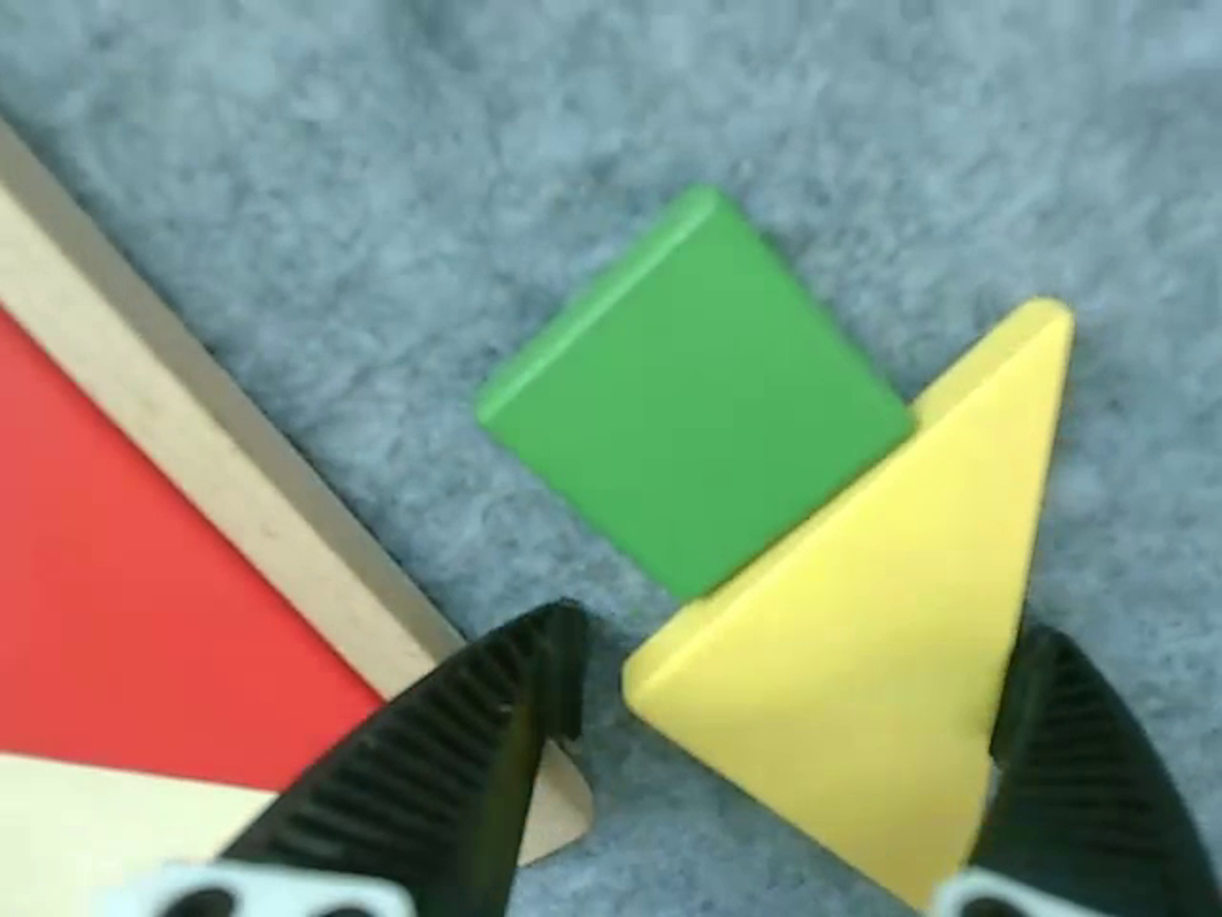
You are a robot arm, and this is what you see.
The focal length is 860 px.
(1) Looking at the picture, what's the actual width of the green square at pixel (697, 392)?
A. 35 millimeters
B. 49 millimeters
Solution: A. 35 millimeters
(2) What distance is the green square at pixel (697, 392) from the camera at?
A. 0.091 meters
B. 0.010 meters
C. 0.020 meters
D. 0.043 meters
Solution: A. 0.091 meters
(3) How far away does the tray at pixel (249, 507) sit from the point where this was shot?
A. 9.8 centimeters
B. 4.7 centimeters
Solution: A. 9.8 centimeters
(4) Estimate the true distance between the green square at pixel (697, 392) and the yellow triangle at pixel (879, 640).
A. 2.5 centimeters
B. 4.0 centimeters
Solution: B. 4.0 centimeters
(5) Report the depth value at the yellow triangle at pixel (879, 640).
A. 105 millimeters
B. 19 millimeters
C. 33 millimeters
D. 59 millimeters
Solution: A. 105 millimeters
